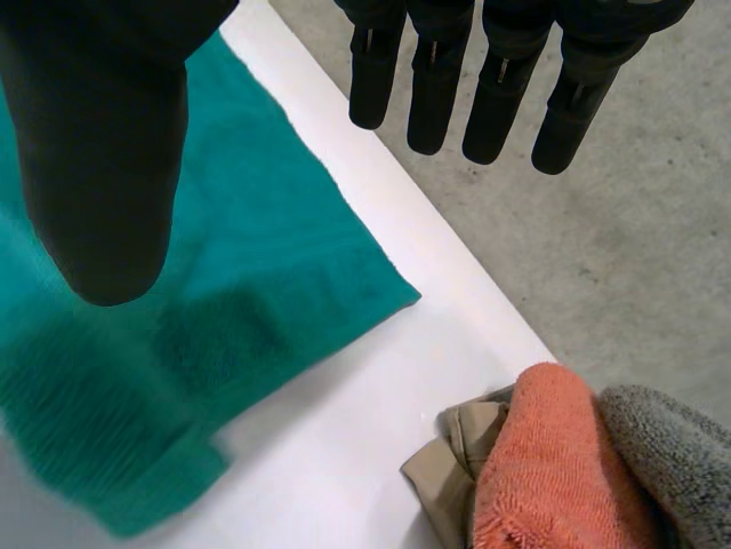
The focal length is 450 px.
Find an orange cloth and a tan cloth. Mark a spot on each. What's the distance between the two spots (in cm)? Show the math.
Orange cloth: at (556, 488), depth ≈ 21.2 cm
Tan cloth: at (442, 471), depth ≈ 29.3 cm
Difference across the image ≈ 4.8 cm
Depth difference = 29.3 - 21.2 = 8.1 cm
Total distance = √(difference across the image² + depth difference²) = √(4.8² + 8.1²) = 9.4 cm
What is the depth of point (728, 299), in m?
0.54
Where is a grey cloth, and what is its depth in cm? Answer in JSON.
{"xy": [674, 448], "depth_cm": 22.8}
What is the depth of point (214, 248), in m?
0.30
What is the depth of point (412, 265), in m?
0.49
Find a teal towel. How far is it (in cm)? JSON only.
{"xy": [118, 395], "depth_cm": 19.6}
